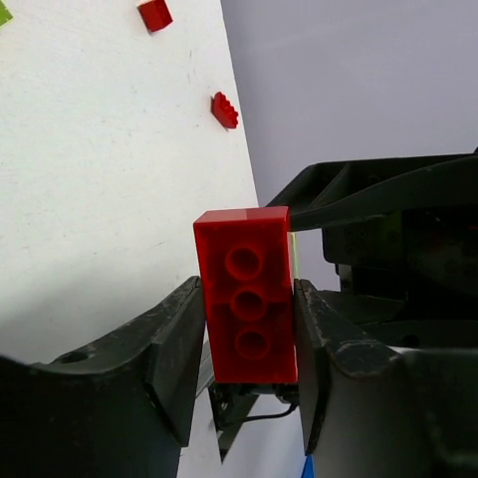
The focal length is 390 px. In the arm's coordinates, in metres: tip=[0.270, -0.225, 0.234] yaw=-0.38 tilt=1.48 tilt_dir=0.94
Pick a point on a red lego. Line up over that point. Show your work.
Red lego: pixel (241, 243)
Spot straight below the gripper: left of the image
Offset right in the image ≈ -0.022 m, after correcting for the viewing angle (in raw pixels, the point is right of the landing spot)
Offset up in the image ≈ 0.009 m
Image right, in the arm's axes = (cos(yaw), sin(yaw)) = (cos(-0.38), sin(-0.38)) = (0.929, -0.371)
Image up, in the arm's axes = (-sin(yaw), cos(yaw)) = (0.371, 0.929)
Move = offset right · image right + offset up · image up = -0.022 · (0.929, -0.371) + 0.009 · (0.371, 0.929) = (-0.017, 0.017) m
New position = tip + move = (0.270, -0.225) + (-0.017, 0.017) = (0.253, -0.208) m
Distance to move = √((-0.017)² + 0.017²) = 0.024 m
Lined up before moving (within 0.02 m)? 0.024 ≥ 0.02, so no
